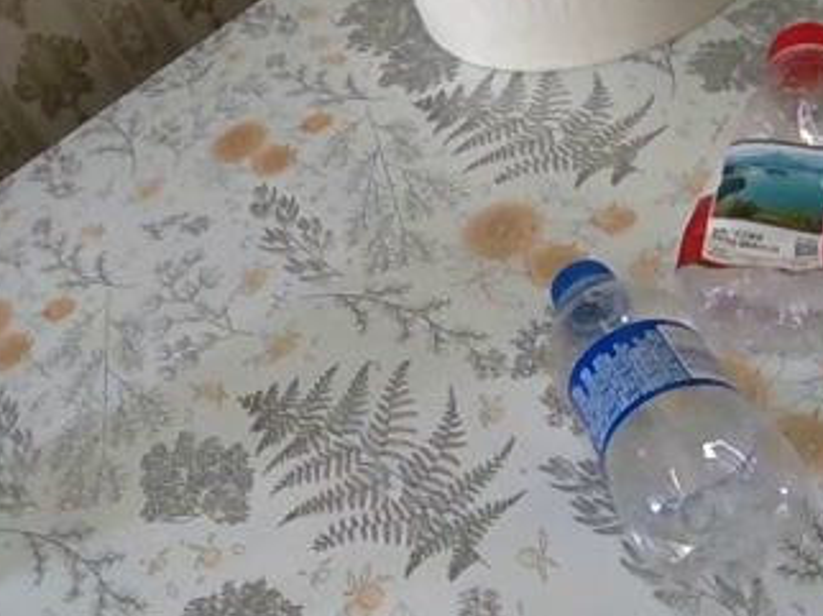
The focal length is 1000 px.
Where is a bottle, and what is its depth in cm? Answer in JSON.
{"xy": [709, 486], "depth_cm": 32.5}
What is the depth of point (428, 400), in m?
0.47
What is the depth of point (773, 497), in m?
0.33
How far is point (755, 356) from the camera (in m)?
0.42
